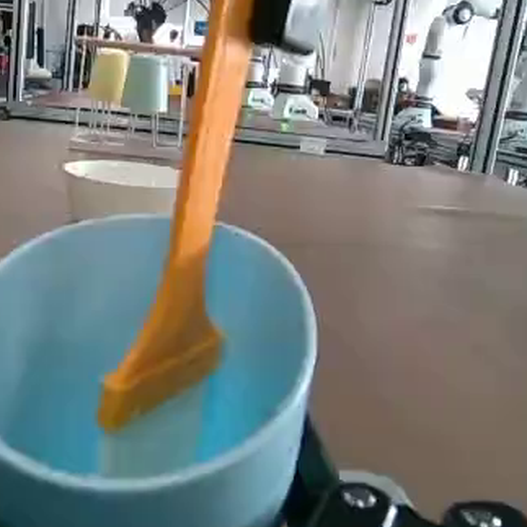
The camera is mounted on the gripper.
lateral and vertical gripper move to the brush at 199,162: right 1.1 cm, up 6.6 cm
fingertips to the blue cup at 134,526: 6.6 cm
